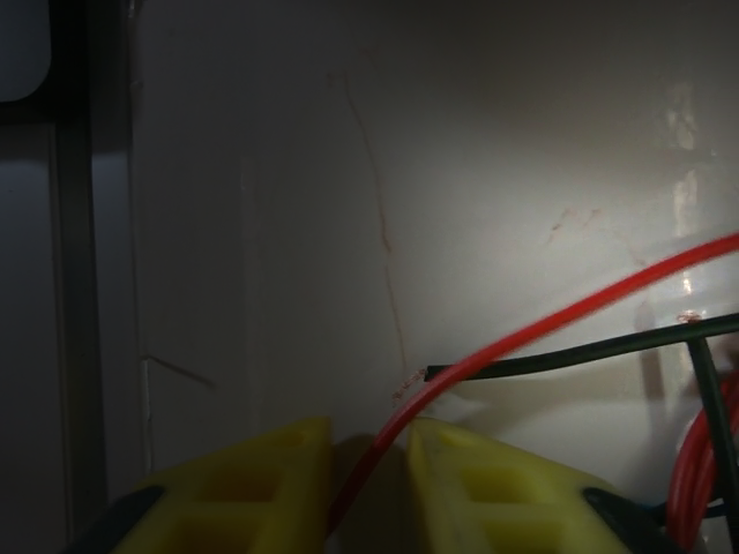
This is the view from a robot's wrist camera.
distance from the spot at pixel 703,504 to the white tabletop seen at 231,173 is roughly 112 millimeters
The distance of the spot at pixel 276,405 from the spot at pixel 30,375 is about 55 millimeters.
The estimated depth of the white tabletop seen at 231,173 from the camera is 96 millimeters.
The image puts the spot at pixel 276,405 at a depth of 96 millimeters.
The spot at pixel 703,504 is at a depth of 84 millimeters.
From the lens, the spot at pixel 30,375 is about 98 millimeters away.
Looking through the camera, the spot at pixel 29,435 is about 98 millimeters away.
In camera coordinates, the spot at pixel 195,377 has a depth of 97 millimeters.
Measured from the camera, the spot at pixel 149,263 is 97 millimeters away.
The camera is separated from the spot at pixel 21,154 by 100 millimeters.
